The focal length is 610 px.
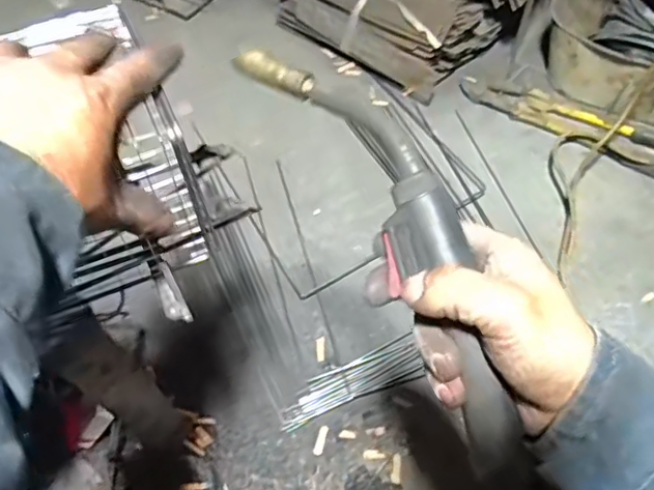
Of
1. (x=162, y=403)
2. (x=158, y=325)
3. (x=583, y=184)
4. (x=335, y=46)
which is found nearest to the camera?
(x=162, y=403)

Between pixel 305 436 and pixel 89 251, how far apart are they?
1.557ft

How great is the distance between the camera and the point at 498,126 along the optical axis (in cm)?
105.2

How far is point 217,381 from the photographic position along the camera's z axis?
86.5cm

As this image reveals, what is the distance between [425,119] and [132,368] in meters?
0.694

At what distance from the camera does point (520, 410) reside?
0.296 m

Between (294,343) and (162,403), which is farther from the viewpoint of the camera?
(294,343)

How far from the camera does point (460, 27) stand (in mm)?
991

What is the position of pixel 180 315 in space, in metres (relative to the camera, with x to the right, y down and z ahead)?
(-0.091, 0.044, 0.388)

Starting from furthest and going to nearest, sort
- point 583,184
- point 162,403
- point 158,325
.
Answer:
point 583,184 → point 158,325 → point 162,403

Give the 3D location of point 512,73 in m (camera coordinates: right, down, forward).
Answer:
(0.353, -0.327, 1.121)

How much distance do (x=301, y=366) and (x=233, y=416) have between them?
0.378 feet

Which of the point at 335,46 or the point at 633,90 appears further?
the point at 335,46

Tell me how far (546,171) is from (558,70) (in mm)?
193

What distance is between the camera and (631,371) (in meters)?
0.279

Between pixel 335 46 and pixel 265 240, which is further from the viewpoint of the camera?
pixel 335 46

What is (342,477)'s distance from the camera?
792 millimetres

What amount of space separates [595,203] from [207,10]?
0.865m

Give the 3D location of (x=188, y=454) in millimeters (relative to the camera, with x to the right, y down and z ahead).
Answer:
(-179, 271, 807)

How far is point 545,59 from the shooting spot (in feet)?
3.620

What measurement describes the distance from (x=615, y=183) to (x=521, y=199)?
0.512 feet

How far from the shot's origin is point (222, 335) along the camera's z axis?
892mm

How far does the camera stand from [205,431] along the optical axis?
0.825 metres
